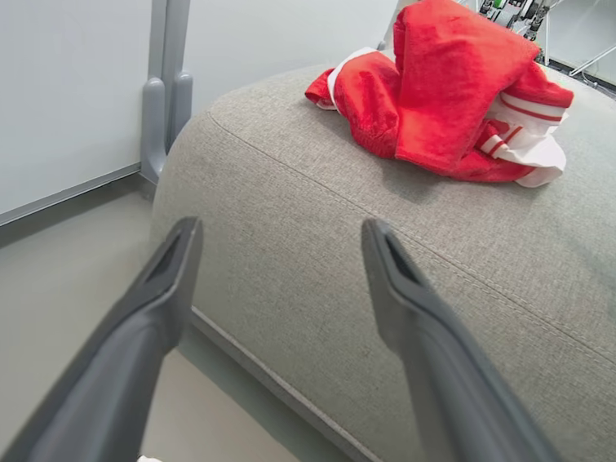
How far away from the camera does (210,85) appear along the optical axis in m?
0.765

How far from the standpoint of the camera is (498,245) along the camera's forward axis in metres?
0.329

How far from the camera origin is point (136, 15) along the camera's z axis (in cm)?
53.7

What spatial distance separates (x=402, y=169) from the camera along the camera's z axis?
36.2 cm

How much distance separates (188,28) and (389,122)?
1.531 ft

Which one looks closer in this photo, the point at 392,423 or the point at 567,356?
the point at 567,356

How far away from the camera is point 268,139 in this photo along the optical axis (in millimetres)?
374

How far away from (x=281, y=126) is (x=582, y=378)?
31.1cm

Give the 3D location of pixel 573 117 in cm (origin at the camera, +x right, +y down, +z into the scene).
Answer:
(39.0, -16.7, 60.4)

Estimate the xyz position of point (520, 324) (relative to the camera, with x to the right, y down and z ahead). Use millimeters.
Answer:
(154, 67, 306)

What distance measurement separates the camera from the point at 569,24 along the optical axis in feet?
10.751

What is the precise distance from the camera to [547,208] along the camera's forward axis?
0.371 m

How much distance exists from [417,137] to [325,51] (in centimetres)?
87.9

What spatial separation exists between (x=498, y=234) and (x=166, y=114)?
58.8cm

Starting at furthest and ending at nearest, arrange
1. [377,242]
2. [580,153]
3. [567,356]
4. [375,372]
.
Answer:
[580,153], [375,372], [567,356], [377,242]

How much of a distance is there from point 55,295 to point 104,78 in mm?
321

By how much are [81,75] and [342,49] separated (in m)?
0.857

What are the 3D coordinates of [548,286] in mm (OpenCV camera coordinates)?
(180, 41, 315)

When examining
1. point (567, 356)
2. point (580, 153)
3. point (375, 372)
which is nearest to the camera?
point (567, 356)

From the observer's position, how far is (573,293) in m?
0.314

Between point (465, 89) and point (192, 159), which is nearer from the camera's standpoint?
point (465, 89)

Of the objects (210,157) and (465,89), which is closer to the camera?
(465,89)

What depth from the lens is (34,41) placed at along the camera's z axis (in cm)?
43.4
